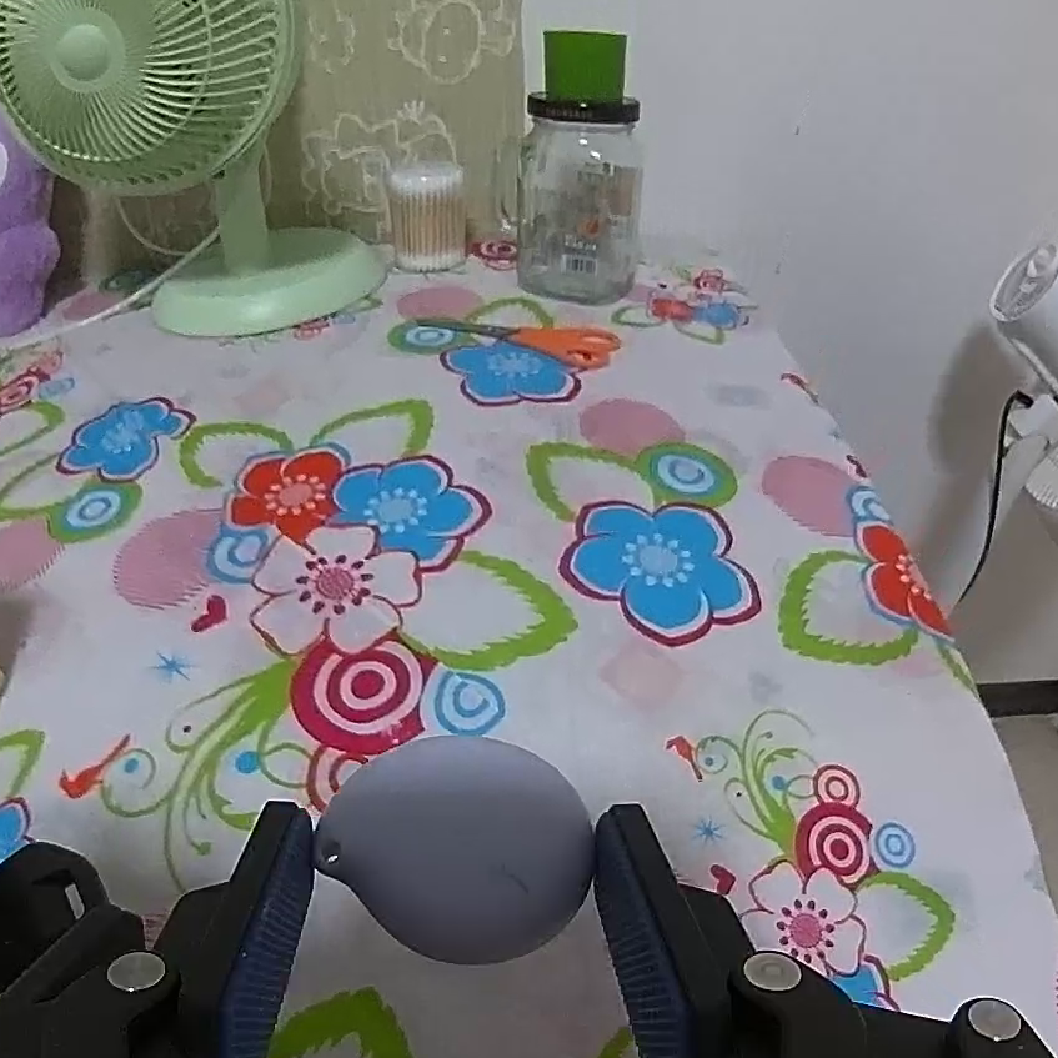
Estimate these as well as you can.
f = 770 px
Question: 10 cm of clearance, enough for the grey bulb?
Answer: Yep.

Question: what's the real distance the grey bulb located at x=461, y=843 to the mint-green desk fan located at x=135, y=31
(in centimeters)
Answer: ~41.5 cm.

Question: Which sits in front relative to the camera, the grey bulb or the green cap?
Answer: The grey bulb.

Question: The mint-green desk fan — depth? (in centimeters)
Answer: ~28.2 cm.

